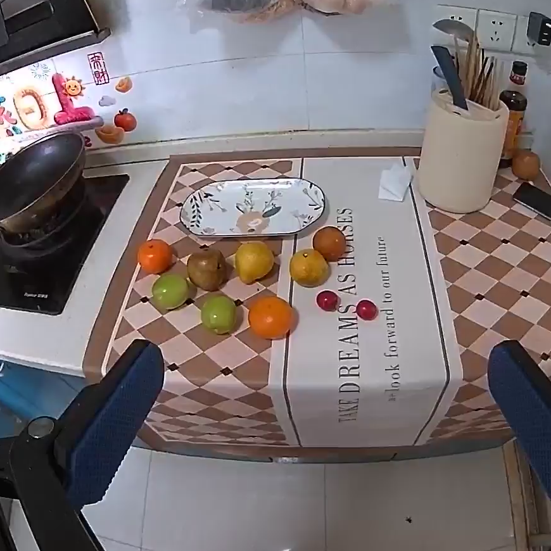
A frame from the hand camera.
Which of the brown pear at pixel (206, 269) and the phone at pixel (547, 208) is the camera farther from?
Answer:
the phone
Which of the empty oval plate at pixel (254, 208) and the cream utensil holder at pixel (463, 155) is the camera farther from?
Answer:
the empty oval plate
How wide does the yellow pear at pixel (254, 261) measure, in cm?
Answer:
approx. 6.6 centimeters
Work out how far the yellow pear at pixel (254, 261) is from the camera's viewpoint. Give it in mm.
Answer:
approx. 599 millimeters
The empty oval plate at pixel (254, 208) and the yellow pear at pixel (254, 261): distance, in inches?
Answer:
approx. 6.9 inches
